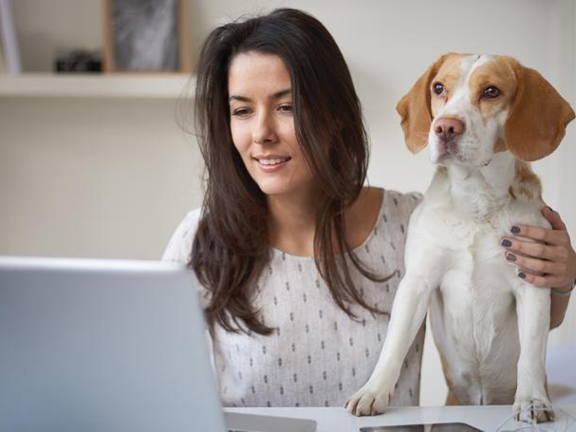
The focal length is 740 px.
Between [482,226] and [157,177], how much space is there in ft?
6.30

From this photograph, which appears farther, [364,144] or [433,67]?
[364,144]

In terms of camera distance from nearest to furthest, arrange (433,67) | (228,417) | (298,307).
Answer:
(228,417), (433,67), (298,307)

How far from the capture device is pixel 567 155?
113 inches

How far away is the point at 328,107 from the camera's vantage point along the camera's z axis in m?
1.47

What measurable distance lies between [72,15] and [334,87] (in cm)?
174

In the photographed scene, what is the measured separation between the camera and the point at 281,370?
4.98ft

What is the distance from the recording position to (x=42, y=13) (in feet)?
9.35

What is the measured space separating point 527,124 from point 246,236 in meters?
0.63

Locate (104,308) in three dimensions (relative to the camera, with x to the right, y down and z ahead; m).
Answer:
(-0.18, 0.09, 0.71)

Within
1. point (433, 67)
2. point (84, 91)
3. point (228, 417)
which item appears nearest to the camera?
point (228, 417)

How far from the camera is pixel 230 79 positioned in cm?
150

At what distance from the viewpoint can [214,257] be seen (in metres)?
1.55

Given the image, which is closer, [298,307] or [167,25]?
[298,307]

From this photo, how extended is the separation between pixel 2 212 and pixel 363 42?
1.59 metres

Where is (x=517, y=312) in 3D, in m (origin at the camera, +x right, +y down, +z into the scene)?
(0.39, 0.16, 1.26)

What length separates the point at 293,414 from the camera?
1090 millimetres

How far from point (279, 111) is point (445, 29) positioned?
1719 millimetres

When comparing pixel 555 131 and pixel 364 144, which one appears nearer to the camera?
pixel 555 131

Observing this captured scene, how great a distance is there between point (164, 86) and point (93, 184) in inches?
21.0

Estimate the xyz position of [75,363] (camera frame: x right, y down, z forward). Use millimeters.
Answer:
(-220, 152, 758)

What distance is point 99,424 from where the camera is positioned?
798mm

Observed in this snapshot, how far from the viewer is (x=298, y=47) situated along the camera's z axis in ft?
4.68
